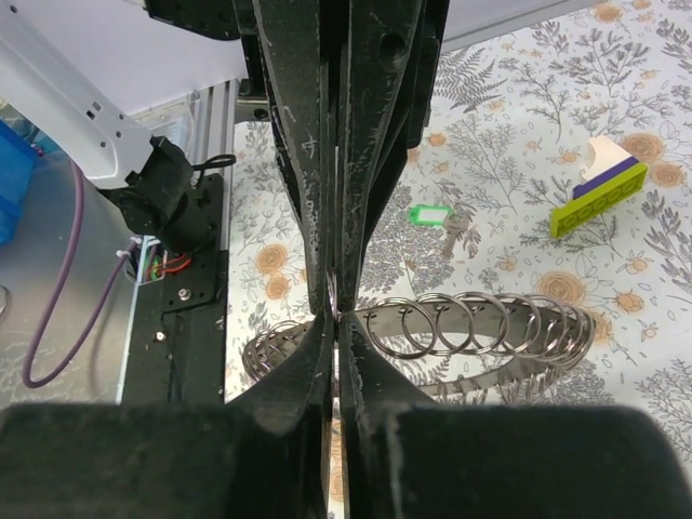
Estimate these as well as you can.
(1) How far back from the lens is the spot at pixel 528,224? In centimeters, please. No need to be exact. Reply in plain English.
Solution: Relative to the camera, the spot at pixel 528,224 sits at a depth of 47 centimetres.
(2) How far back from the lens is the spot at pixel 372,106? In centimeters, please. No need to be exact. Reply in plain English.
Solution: Relative to the camera, the spot at pixel 372,106 sits at a depth of 14 centimetres.
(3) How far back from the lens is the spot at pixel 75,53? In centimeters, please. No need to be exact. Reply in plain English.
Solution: Relative to the camera, the spot at pixel 75,53 sits at a depth of 69 centimetres.
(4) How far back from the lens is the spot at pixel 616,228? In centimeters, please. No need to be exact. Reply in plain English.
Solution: Relative to the camera, the spot at pixel 616,228 sits at a depth of 44 centimetres.
